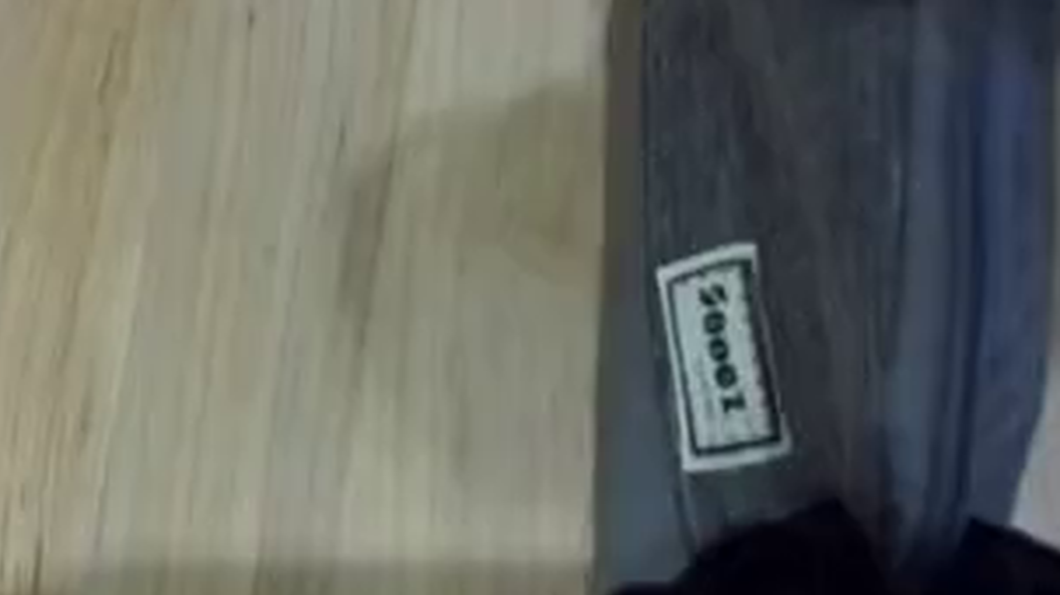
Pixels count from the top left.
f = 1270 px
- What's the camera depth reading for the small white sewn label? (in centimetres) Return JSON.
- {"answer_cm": 21}
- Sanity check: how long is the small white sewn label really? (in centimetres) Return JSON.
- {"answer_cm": 4}
